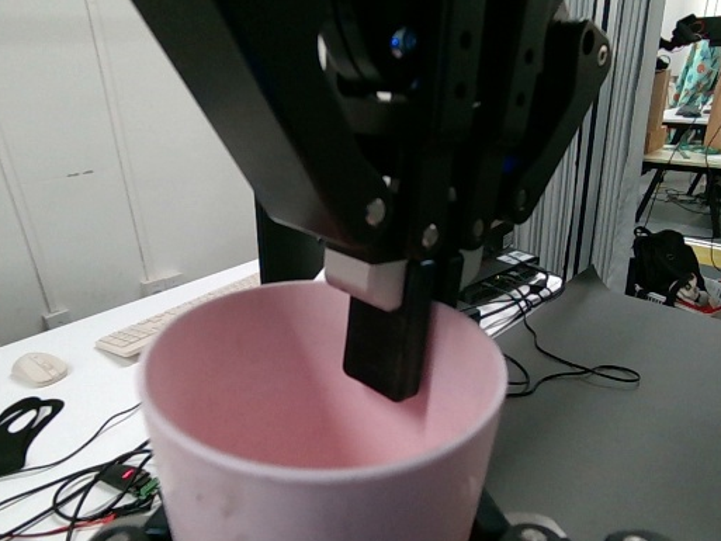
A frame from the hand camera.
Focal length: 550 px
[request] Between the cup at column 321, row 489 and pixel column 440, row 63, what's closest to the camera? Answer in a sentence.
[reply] Of the cup at column 321, row 489 and pixel column 440, row 63, nearest the camera position is the cup at column 321, row 489.
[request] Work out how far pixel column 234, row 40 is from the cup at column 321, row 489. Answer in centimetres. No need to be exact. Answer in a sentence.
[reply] The straight-line distance between pixel column 234, row 40 and the cup at column 321, row 489 is 7 centimetres.
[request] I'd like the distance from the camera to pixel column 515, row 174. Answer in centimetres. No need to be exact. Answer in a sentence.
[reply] In camera coordinates, pixel column 515, row 174 has a depth of 15 centimetres.
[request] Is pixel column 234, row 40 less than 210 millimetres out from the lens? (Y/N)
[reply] Y
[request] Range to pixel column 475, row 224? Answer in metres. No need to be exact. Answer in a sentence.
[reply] From the viewpoint of this photo, pixel column 475, row 224 is 0.13 metres away.
